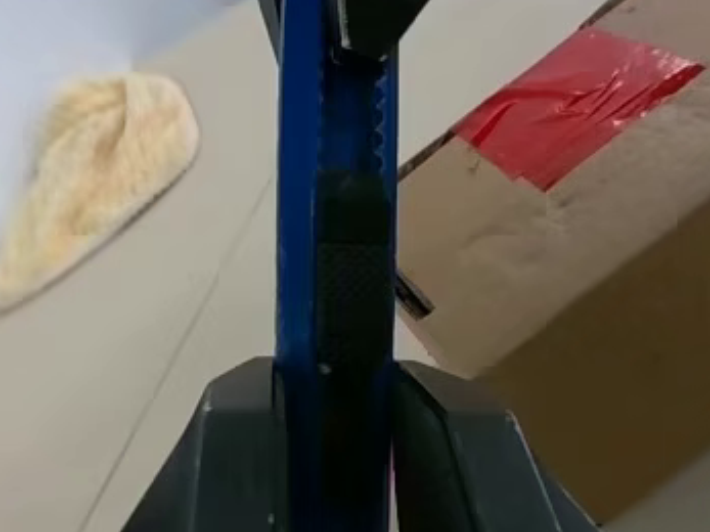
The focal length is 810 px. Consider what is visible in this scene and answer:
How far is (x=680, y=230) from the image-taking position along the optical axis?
148mm

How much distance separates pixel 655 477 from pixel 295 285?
0.355 feet

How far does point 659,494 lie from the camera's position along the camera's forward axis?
16.7cm

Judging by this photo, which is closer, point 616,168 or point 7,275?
point 616,168

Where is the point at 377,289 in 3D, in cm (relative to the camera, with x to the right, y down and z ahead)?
(0.2, 0.3, 9.3)

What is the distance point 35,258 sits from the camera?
1.974 ft

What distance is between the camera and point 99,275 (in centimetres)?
54.7

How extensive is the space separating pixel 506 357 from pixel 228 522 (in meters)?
0.091

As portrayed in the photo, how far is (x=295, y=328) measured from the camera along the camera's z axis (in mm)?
91

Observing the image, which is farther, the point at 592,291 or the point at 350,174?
the point at 592,291

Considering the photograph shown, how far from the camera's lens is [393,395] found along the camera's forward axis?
90 mm

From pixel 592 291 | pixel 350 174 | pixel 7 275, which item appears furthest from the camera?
pixel 7 275

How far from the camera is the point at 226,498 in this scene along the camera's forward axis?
65 mm

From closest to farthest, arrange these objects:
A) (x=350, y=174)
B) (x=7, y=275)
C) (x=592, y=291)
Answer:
(x=350, y=174), (x=592, y=291), (x=7, y=275)

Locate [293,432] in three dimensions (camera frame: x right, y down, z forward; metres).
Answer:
(-0.007, 0.019, 0.089)

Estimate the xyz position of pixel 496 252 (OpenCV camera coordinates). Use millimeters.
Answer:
(28, -2, 167)

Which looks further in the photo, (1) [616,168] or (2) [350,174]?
(1) [616,168]

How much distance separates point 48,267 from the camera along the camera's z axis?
0.590 m

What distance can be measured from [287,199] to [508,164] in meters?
0.103

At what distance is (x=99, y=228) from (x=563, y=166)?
0.461 m

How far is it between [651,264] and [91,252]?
0.506 m

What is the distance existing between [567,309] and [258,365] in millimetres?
74

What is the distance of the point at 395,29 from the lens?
96 mm
